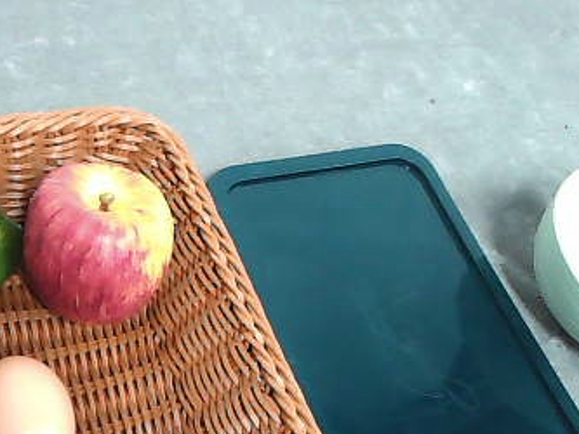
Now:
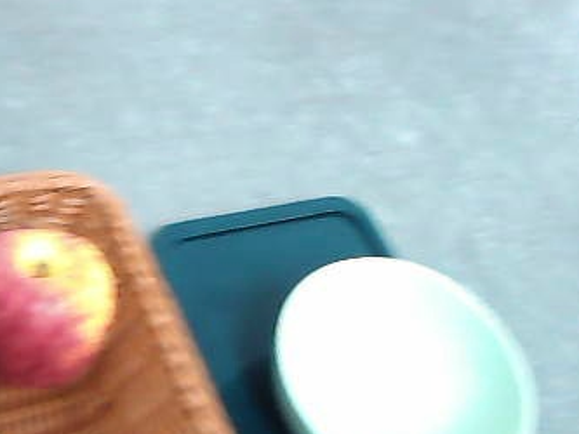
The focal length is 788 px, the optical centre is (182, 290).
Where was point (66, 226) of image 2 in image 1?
[126, 163]
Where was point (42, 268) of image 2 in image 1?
[105, 202]
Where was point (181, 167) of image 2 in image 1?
[239, 110]
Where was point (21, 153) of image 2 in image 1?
[79, 91]
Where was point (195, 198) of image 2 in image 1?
[252, 142]
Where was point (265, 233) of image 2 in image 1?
[323, 178]
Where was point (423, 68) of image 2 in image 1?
[487, 15]
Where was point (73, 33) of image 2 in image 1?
out of view
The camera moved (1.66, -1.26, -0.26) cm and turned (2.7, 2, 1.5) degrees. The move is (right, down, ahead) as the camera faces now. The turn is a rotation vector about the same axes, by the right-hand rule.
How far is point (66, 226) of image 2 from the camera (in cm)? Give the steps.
Same point in image 1: (126, 163)
Lens distortion: small
With the camera's turn undone = (126, 163) rotated by (-2.7, -2, -1.5) degrees = (96, 202)
Disparity in x = 96 - 66 = 30 px
Pixels from centre = 96 - 182 = -86 px
Depth = (focal length × move right - pixels from centre × move ahead) / disparity = (788 × 1.66 - (-86) × (-0.26)) / 30 = (1308.08 - 22.36) / 30 = 1285.72 / 30 = 42.9 cm
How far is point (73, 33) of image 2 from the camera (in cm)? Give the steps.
Same point in image 1: out of view, so can't triangulate
Estimated depth ≈ 58.4 cm
